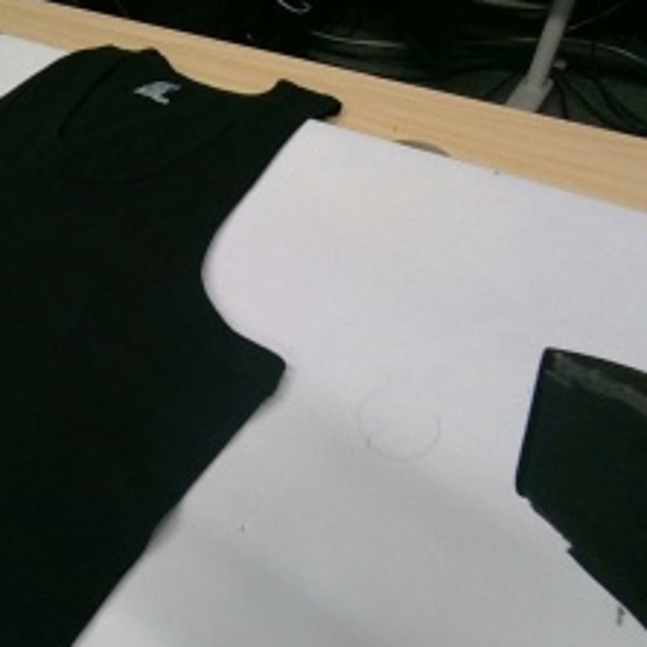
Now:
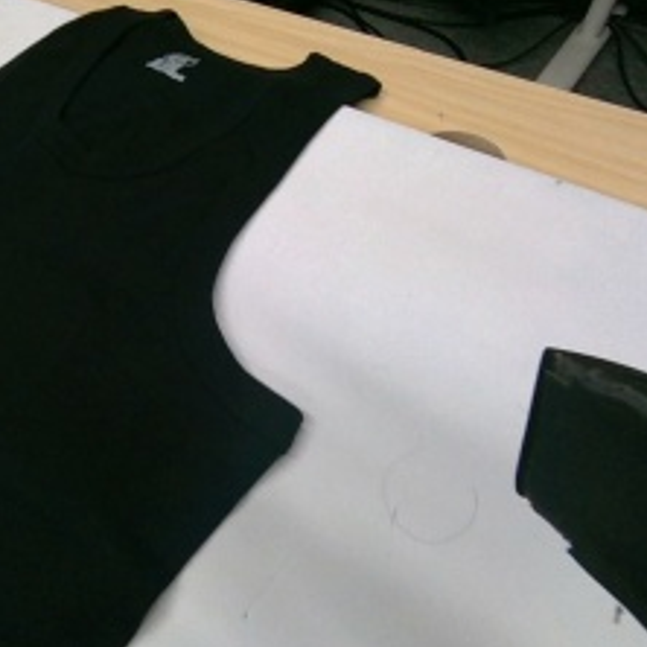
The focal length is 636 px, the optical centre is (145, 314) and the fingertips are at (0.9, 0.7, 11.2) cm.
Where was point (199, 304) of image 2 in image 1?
[190, 280]
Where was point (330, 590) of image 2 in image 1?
[317, 503]
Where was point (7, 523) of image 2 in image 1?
[22, 465]
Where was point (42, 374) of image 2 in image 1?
[50, 343]
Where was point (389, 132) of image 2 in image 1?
[349, 139]
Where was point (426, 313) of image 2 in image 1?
[390, 279]
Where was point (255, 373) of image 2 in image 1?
[242, 332]
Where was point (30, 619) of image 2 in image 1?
[48, 541]
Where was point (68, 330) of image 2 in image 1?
[73, 307]
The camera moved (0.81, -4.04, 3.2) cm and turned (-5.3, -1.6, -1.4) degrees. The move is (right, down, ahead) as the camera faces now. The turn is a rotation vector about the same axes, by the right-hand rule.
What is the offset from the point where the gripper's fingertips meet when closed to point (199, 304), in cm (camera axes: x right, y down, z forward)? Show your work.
Match in image 1: (190, 280)
Lens distortion: small
With the camera's turn undone = (190, 280) rotated by (5.3, 1.6, 1.4) degrees = (210, 222)
Disparity in y = 222 - 304 = -82 px
Pixels from centre = 222 - 314 = -92 px
Depth = (focal length * move down - pixels from centre * move ahead) / disparity = (636 * (-4.04) - (-92) * 3.2) / (-82) = (-2569.44 - (-294.4)) / (-82) = -2275.04 / (-82) = 27.7 cm
Right of the camera = (x - centre x) * depth / focal length = (199 - 145) * 27.7 / 636 = 2.4 cm
Down from the camera = (y - centre y) * depth / focal length = (304 - 314) * 27.7 / 636 = -0.4 cm
From the fingertips = (right, down, depth) - fingertips = (2.4, -0.4, 27.7) - (0.9, 0.7, 11.2) = (1.5, -1.1, 16.5) cm
Between the fingers? no
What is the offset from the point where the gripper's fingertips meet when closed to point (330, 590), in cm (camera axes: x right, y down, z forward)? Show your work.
Match in image 1: (317, 503)
Lens distortion: small
With the camera's turn undone = (317, 503) rotated by (5.3, 1.6, 1.4) degrees = (328, 446)
Disparity in y = 446 - 590 = -144 px
Pixels from centre = 446 - 314 = 132 px
Depth = (focal length * move down - pixels from centre * move ahead) / disparity = (636 * (-4.04) - 132 * 3.2) / (-144) = (-2569.44 - 422.4) / (-144) = -2991.84 / (-144) = 20.8 cm
Right of the camera = (x - centre x) * depth / focal length = (330 - 145) * 20.8 / 636 = 6.1 cm
Down from the camera = (y - centre y) * depth / focal length = (590 - 314) * 20.8 / 636 = 9.0 cm
From the fingertips = (right, down, depth) - fingertips = (6.1, 9.0, 20.8) - (0.9, 0.7, 11.2) = (5.2, 8.3, 9.6) cm
Between the fingers? no
